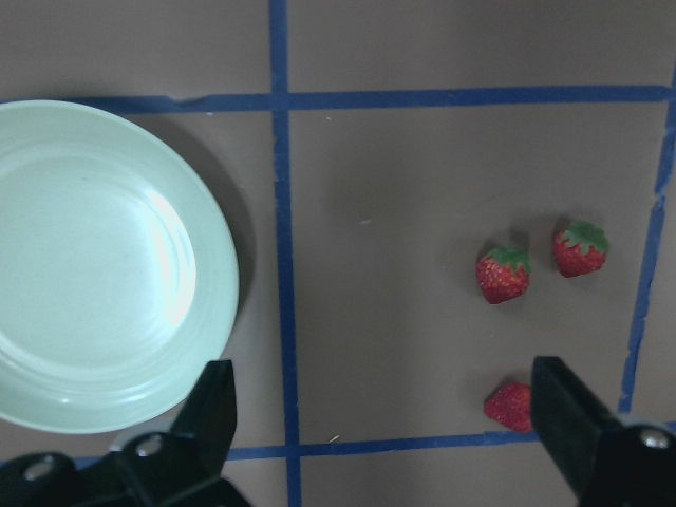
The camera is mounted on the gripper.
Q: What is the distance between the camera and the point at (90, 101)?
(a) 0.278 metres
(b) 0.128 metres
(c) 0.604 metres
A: (a)
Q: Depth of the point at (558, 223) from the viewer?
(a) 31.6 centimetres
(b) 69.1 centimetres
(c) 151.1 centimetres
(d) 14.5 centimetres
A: (a)
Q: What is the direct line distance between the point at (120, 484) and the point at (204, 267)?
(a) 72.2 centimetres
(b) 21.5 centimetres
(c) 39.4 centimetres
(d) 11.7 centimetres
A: (b)
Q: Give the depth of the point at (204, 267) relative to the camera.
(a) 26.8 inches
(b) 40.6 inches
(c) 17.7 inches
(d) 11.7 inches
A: (d)
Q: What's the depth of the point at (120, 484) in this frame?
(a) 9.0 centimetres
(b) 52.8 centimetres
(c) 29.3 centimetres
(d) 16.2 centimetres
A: (a)
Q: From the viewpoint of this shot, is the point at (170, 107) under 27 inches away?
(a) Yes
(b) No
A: (a)
